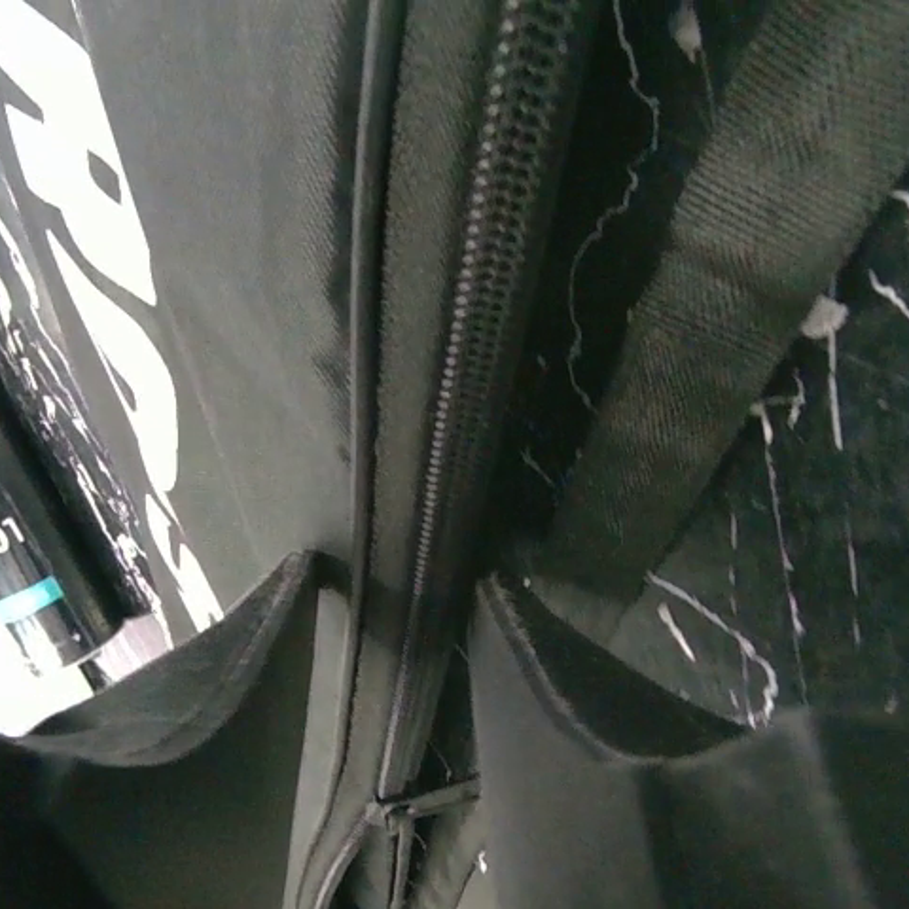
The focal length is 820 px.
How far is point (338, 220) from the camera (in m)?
0.116
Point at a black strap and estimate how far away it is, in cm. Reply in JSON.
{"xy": [853, 65], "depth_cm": 8.2}
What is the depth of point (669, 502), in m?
0.127
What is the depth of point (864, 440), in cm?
10.0
